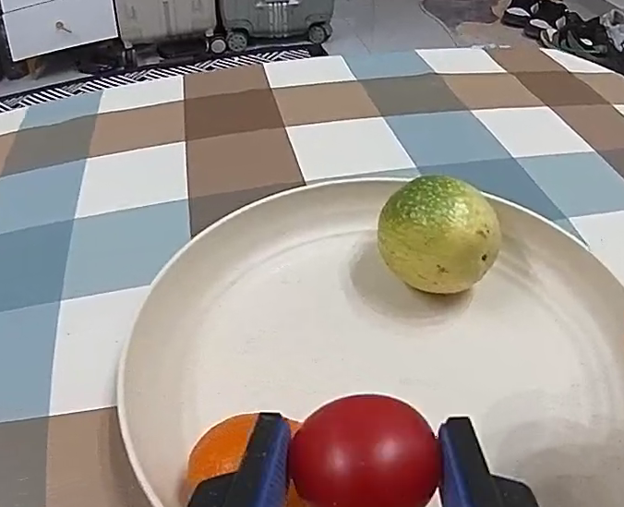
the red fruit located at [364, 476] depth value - 4.2in
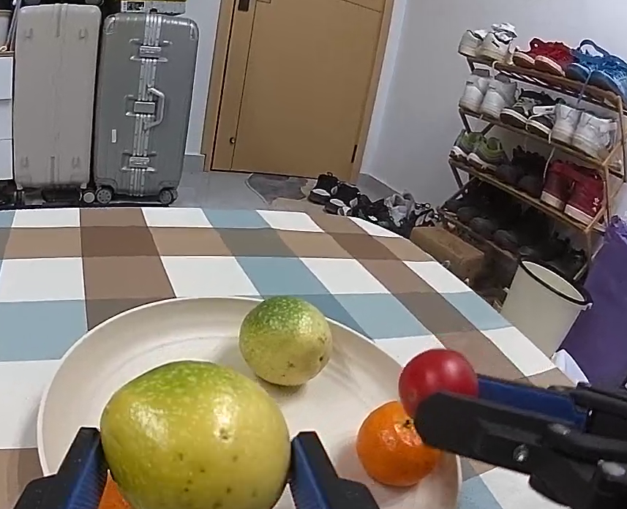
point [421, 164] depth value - 110.6in
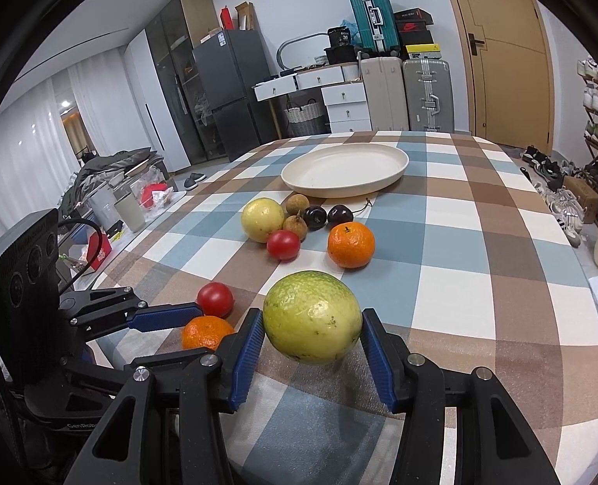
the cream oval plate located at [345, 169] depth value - 16.9in
